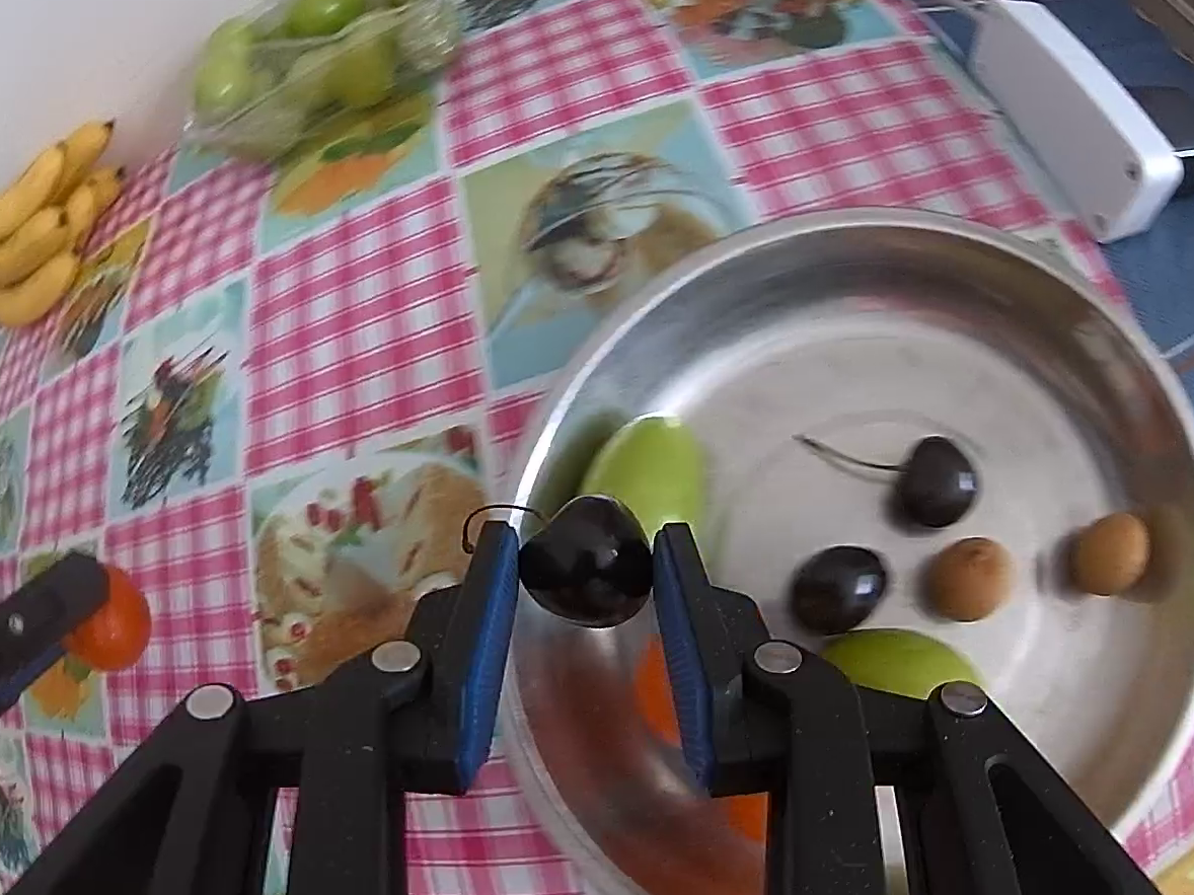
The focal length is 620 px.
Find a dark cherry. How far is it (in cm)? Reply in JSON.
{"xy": [586, 569], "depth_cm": 11.7}
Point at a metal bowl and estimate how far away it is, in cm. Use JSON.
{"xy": [862, 330], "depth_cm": 20.2}
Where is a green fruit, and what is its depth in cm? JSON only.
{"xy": [912, 664], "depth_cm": 13.3}
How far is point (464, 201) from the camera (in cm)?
28.3
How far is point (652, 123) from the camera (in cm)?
27.2
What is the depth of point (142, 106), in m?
0.393
